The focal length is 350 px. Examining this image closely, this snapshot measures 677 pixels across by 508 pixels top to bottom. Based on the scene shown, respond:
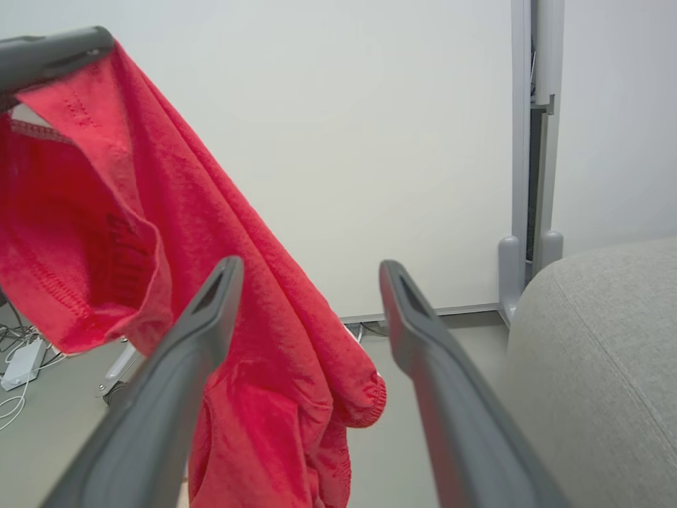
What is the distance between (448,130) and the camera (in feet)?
2.093

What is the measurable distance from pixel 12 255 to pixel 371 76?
1.980ft

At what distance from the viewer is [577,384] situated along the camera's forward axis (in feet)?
1.071

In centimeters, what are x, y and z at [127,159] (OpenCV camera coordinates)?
(-7.9, -3.6, 12.2)

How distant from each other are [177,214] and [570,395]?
0.372 metres

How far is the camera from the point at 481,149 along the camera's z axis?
25.58 inches

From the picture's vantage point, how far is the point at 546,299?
16.57 inches

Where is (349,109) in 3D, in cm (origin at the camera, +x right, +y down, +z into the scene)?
(1.9, -26.7, 63.4)

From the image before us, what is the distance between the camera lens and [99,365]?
974mm

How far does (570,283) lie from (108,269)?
0.452 metres

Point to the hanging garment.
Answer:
(162,232)

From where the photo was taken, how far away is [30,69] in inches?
4.18

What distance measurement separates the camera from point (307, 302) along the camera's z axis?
7.46 inches

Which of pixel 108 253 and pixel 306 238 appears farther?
pixel 306 238

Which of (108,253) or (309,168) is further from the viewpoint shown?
(309,168)

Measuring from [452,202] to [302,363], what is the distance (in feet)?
1.939

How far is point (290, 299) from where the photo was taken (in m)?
0.186

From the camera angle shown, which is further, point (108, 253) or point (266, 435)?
point (266, 435)
